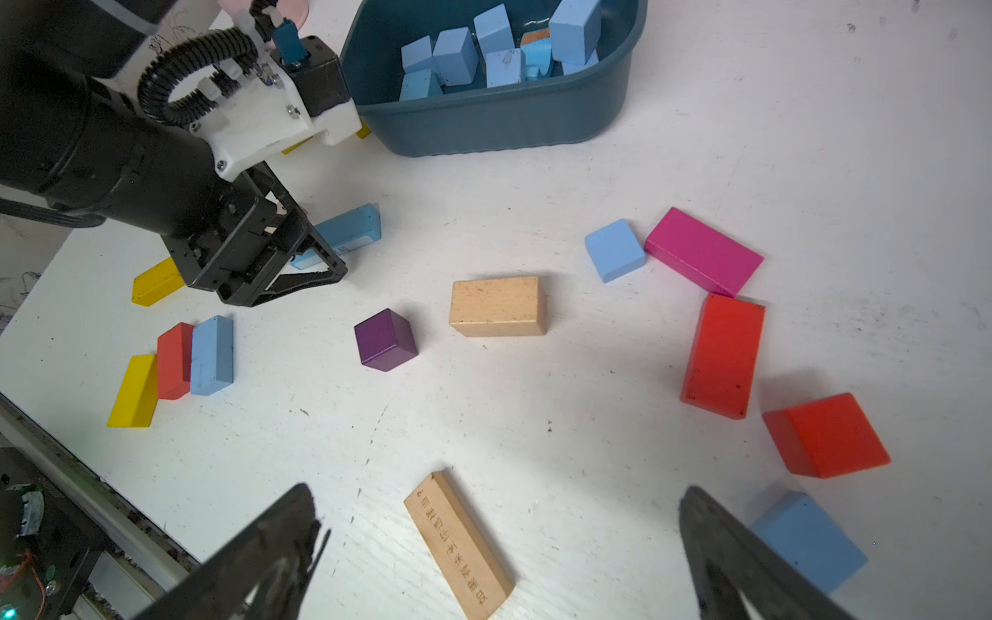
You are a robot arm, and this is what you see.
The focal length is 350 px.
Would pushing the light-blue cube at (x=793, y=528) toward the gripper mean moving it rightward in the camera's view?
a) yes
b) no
b) no
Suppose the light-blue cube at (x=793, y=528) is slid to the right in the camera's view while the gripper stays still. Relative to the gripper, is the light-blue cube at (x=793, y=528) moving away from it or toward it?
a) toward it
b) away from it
b) away from it
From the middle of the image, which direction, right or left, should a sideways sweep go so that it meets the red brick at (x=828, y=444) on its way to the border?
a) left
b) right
b) right
